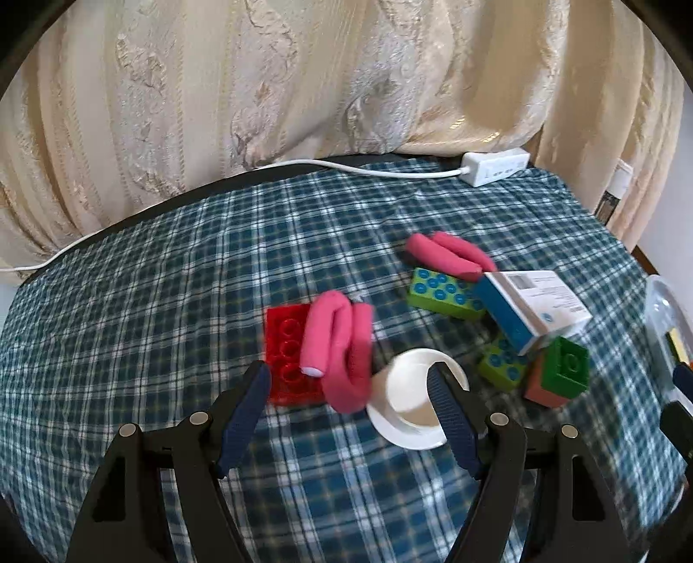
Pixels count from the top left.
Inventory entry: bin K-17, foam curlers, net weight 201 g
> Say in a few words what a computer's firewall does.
Filters network traffic
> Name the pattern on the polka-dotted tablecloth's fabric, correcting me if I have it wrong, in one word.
Plaid
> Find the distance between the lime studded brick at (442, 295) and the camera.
About 7.5 in.
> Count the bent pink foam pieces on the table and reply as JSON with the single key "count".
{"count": 2}
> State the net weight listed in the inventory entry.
The listed net weight is 201 g.
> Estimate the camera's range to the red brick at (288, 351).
Around 6.3 in.
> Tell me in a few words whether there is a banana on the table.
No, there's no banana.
